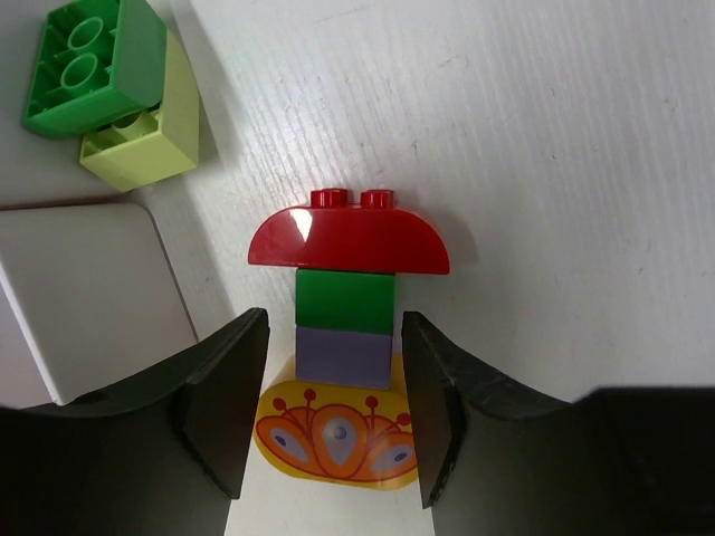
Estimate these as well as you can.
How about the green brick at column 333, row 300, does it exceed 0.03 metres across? No
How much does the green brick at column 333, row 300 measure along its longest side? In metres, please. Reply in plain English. At its longest, the green brick at column 333, row 300 measures roughly 0.031 metres.
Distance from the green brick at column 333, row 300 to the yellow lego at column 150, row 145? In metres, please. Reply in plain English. The segment joining the yellow lego at column 150, row 145 and the green brick at column 333, row 300 has a length of 0.076 metres.
